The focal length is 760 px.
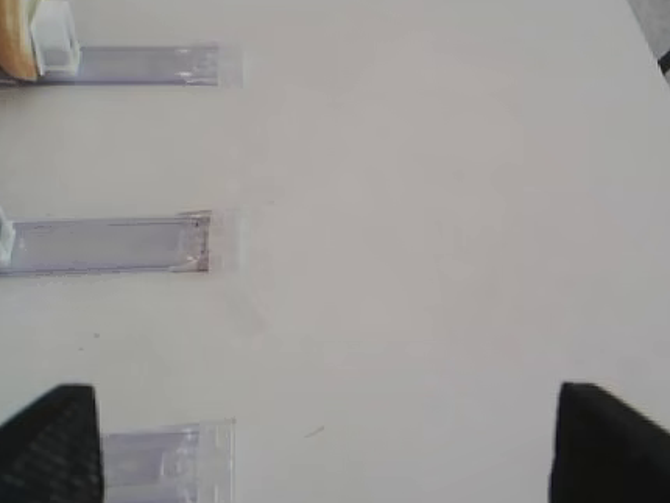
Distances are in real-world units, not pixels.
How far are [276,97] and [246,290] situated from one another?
15.0 centimetres

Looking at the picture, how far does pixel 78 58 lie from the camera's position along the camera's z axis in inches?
19.38

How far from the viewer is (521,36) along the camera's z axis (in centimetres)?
52.8

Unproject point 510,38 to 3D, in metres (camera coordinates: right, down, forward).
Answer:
(0.119, -0.145, 0.527)

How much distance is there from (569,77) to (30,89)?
13.45 inches

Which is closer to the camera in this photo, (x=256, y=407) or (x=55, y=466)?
(x=55, y=466)

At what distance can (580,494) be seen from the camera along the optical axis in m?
0.11

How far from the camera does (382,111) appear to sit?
18.70 inches

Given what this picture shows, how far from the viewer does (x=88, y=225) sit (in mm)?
407

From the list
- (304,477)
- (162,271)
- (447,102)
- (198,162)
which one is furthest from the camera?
(447,102)

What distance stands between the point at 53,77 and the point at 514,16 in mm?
313

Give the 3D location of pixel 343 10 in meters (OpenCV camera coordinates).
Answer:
(0.006, -0.169, 0.541)

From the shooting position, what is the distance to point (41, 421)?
0.10 m

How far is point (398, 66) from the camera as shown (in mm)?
504

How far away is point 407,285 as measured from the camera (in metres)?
0.39

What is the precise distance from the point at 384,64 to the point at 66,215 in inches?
8.86

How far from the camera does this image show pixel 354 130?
0.46 metres

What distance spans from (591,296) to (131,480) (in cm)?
23.9

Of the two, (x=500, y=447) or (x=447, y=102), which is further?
(x=447, y=102)

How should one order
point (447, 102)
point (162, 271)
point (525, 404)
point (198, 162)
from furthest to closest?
1. point (447, 102)
2. point (198, 162)
3. point (162, 271)
4. point (525, 404)

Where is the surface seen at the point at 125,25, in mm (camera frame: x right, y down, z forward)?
(-141, -152, 520)

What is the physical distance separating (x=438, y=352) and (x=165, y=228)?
0.523 feet
